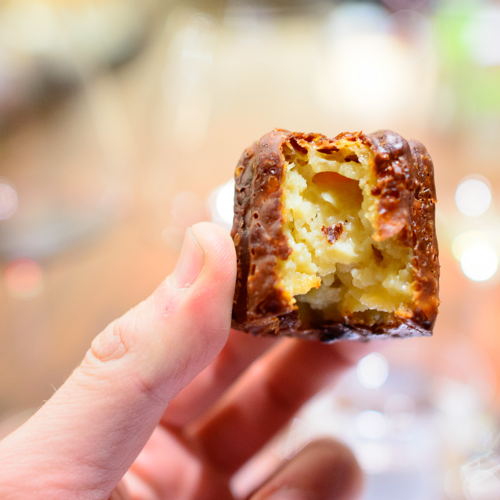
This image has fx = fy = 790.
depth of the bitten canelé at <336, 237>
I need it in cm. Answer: 17.9
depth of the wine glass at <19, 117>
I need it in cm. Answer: 31.7
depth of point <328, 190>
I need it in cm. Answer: 18.2
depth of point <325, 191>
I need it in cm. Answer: 18.2
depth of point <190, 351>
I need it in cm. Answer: 15.6
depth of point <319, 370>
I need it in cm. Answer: 23.9
